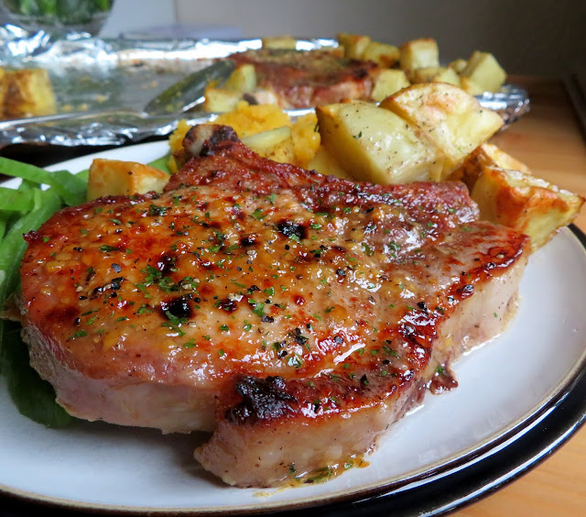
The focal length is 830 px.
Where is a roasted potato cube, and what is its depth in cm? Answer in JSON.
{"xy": [376, 144], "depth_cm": 26.5}
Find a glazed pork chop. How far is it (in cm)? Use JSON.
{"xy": [264, 305], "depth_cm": 20.5}
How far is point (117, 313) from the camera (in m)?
0.200
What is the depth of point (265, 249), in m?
0.219
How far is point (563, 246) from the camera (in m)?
0.270
